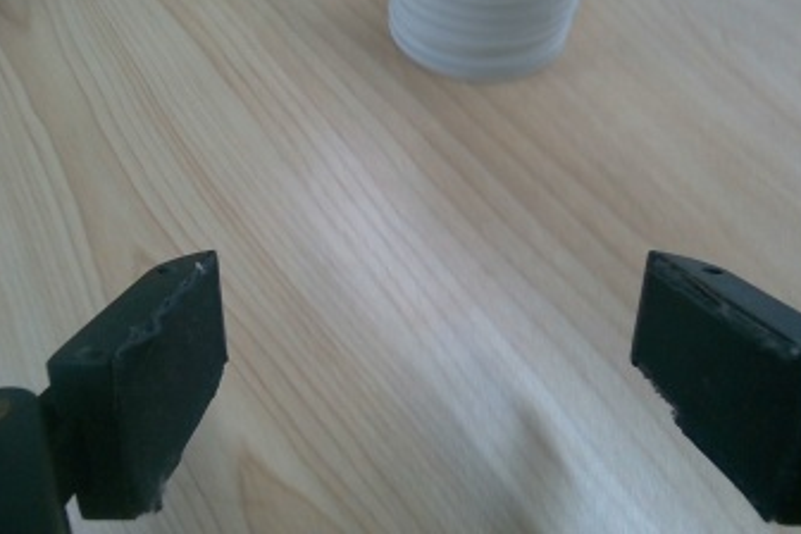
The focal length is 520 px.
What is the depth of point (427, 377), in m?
0.140
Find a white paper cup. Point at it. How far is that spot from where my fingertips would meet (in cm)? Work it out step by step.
Where the fingertips would meet: pixel (423, 277), depth: about 11.2 cm
White paper cup: pixel (480, 13), depth: about 17.4 cm
Forward = object depth - fingertip depth = 17.4 - 11.2 = 6.2 cm
Right of the fingertips: about 2.4 cm
Down from the fingertips: about -8.6 cm
Distance = sqrt(forward^2 + right^2 + down^2) = sqrt(6.2^2 + 2.4^2 + (-8.6)^2) = 10.9 cm
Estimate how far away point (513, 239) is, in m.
0.161
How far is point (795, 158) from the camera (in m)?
0.174
